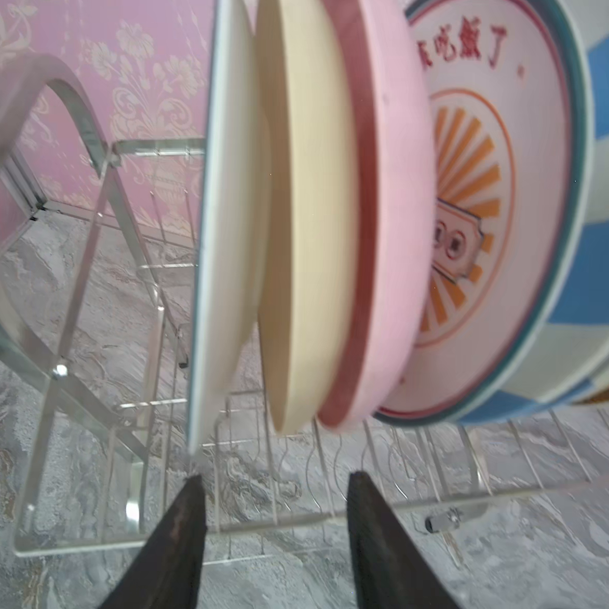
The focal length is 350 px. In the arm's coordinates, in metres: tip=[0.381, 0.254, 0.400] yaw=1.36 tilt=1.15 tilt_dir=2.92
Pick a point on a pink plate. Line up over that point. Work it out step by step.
Pink plate: pixel (392, 111)
Going straight down, the gripper lands at: (262, 575)
Offset right in the image ≈ 0.027 m
Offset up in the image ≈ 0.071 m
Image right, in the arm's axes = (cos(yaw), sin(yaw)) = (cos(1.36), sin(1.36)) = (0.209, 0.978)
Image up, in the arm's axes = (-sin(yaw), cos(yaw)) = (-0.978, 0.209)
Move = offset right × image right + offset up × image up = 0.027 × (0.209, 0.978) + 0.071 × (-0.978, 0.209) = (-0.064, 0.041) m
Goal = tip + move = (0.381, 0.254) + (-0.064, 0.041) = (0.317, 0.295) m
Distance to move = √((-0.064)² + 0.041²) = 0.076 m
Lined up already (within 0.02 m)? 0.076 ≥ 0.02, so no
